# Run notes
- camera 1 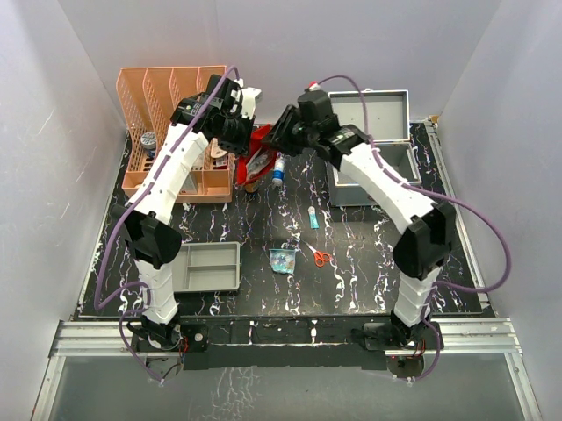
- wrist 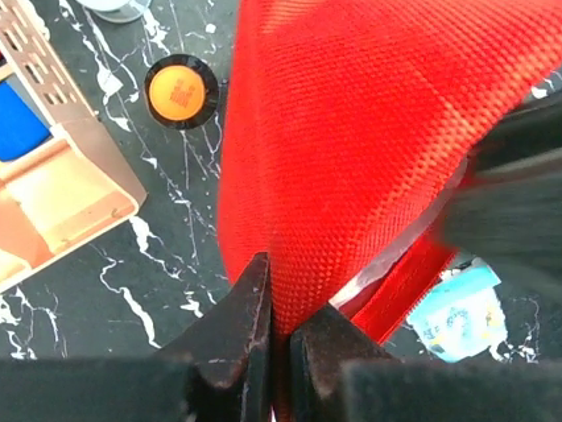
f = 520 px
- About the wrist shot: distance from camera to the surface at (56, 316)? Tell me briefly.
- Around 0.394 m.
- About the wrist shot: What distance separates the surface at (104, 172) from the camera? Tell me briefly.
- The depth is 0.306 m.
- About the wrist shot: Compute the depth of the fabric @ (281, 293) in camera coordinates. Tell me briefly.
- The camera is 0.097 m from the fabric @ (281, 293).
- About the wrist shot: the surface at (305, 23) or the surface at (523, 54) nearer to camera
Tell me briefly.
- The nearer one is the surface at (523, 54).
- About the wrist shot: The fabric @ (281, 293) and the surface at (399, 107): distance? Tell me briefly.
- Estimated: 0.040 m.
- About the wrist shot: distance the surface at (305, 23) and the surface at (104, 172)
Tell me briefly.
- 0.227 m or so.
